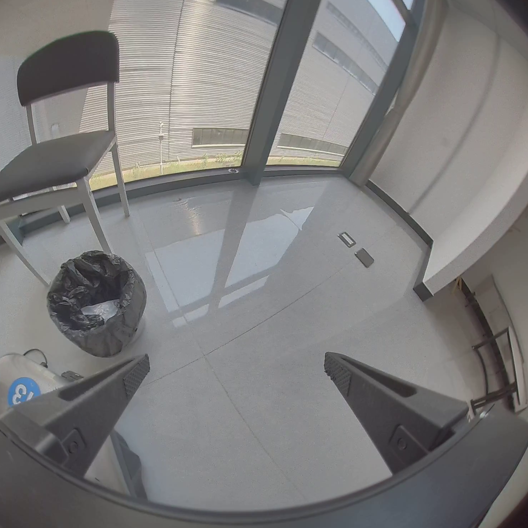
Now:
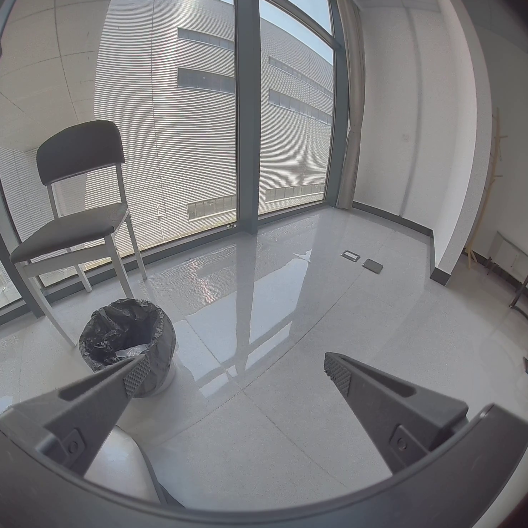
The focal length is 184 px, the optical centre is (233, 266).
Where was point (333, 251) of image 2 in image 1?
[331, 228]
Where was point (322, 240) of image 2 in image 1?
[324, 213]
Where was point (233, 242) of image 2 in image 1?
[230, 188]
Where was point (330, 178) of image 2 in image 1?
[353, 147]
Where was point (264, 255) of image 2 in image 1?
[260, 213]
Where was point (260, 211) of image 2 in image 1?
[269, 161]
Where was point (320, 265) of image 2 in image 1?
[313, 240]
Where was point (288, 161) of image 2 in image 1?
[315, 115]
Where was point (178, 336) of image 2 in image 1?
[152, 288]
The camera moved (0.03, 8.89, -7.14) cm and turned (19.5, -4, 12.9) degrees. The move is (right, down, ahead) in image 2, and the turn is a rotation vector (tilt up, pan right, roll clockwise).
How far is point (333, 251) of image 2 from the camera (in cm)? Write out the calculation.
Match in image 1: (331, 228)
Lens distortion: too large to triangulate
Estimated depth ≈ 120.0 cm
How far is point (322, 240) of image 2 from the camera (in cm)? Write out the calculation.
Match in image 1: (324, 213)
Lens distortion: too large to triangulate
Estimated depth ≈ 133.5 cm
